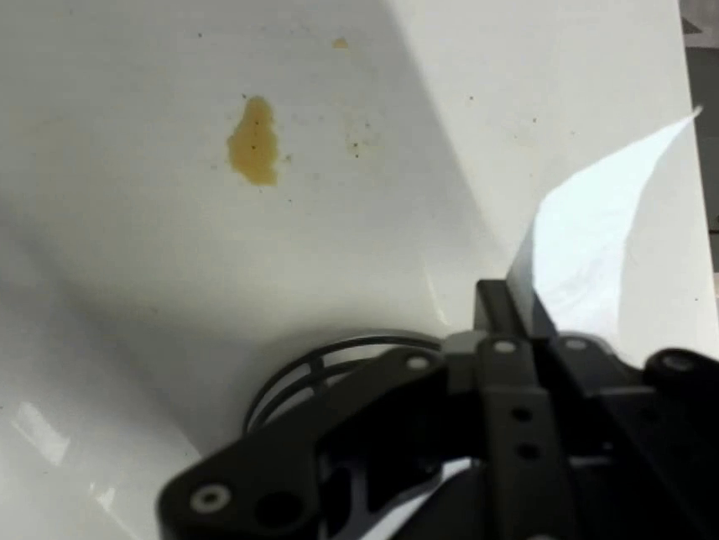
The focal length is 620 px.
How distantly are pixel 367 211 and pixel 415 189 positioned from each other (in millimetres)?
25

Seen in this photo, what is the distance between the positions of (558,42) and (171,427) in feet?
0.95

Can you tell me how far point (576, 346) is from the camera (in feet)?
0.41

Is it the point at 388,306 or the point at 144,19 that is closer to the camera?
the point at 144,19

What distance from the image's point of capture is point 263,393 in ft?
1.14

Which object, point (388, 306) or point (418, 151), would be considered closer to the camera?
point (418, 151)

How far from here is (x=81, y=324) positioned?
32.3 cm

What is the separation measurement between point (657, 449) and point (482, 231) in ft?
0.73

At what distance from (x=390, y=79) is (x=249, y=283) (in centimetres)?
12.3

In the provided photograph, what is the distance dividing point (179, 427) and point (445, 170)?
214 mm

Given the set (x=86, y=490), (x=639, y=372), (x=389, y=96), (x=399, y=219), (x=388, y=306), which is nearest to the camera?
(x=639, y=372)

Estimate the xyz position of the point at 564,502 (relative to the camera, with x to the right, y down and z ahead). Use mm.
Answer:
(25, 29, 75)

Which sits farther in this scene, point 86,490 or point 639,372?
point 86,490

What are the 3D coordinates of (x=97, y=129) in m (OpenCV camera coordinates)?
(-0.112, -0.060, 0.269)

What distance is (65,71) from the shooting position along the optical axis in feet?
0.84

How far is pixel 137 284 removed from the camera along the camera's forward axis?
1.022 feet

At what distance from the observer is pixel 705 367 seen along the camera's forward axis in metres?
0.12

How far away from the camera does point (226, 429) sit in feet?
1.20

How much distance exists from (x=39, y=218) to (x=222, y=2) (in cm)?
13.2

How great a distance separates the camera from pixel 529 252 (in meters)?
0.16

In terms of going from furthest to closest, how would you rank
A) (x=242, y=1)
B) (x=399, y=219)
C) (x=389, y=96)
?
(x=399, y=219), (x=389, y=96), (x=242, y=1)

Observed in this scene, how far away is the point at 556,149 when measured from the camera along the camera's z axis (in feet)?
0.92

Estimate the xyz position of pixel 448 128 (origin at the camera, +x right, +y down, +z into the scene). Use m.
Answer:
(0.040, -0.063, 0.274)
